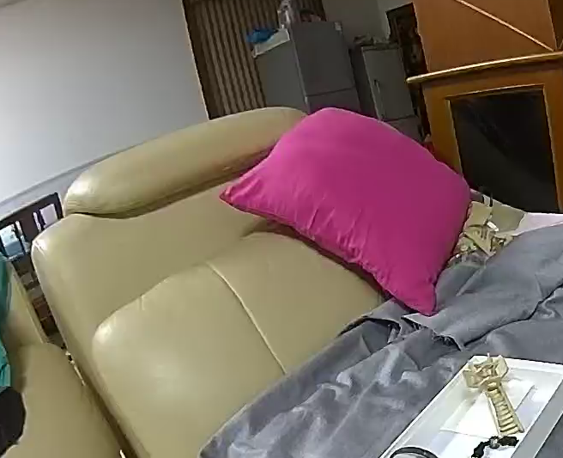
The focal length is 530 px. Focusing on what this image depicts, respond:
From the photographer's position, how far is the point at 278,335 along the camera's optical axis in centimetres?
81.4

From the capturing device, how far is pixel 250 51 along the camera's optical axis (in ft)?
16.723

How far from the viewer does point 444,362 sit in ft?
2.417

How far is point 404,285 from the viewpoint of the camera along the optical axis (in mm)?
830

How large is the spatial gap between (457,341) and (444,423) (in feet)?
0.703

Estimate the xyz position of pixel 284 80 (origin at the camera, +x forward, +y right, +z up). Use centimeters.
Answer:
(485.8, -3.2, 140.6)

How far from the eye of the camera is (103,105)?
4.297 meters

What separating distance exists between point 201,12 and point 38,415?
4.717 metres

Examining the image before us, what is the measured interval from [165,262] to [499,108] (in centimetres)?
84.1

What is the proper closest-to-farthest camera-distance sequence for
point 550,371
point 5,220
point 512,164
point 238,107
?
point 550,371, point 512,164, point 5,220, point 238,107

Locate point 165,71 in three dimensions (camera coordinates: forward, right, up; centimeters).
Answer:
(460.9, -108.7, 147.0)

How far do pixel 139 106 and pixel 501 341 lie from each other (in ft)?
13.999

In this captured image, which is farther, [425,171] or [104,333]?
[425,171]

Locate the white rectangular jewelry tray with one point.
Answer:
(542, 395)

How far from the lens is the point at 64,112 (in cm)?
410.8

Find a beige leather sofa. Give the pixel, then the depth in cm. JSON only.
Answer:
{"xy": [182, 318], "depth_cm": 80.9}

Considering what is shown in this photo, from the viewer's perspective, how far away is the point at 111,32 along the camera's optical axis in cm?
431.2

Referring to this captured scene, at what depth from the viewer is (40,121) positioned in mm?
4002

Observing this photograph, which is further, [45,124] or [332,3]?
[332,3]
